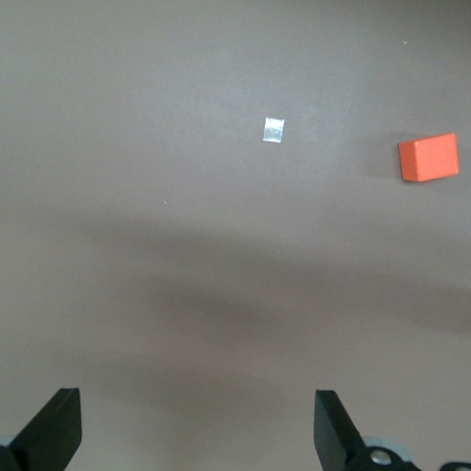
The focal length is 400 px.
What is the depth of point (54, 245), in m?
0.564
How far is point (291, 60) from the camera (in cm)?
50.4
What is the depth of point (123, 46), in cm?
50.7
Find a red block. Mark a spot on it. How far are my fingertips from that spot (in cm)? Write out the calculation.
Where the fingertips would meet: at (198, 399), depth ≈ 16.4 cm
Red block: at (429, 157), depth ≈ 47.8 cm
Forward = object depth − fingertip depth = 47.8 − 16.4 = 31.4 cm
Right of the fingertips ≈ 25.9 cm
Down from the fingertips ≈ -17.3 cm
Distance = √(forward² + right² + down²) = √(31.4² + 25.9² + (-17.3)²) = 44.2 cm
